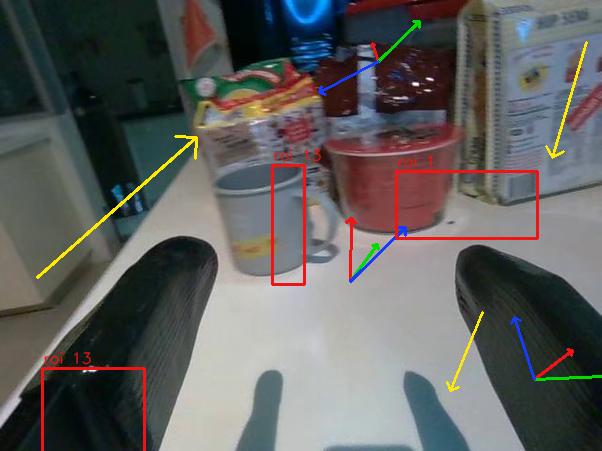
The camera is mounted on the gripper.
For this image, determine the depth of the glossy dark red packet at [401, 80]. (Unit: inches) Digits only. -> 15.9
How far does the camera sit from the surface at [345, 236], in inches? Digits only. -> 14.8
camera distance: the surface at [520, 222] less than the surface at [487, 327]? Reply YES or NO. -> NO.
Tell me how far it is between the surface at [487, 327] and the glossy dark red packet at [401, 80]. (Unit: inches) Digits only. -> 14.6
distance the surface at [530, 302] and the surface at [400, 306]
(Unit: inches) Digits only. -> 7.9
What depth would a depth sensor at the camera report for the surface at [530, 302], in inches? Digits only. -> 2.8
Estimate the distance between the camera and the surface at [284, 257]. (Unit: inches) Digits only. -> 12.7
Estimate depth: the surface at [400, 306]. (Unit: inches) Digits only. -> 10.4
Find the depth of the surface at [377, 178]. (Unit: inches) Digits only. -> 13.3
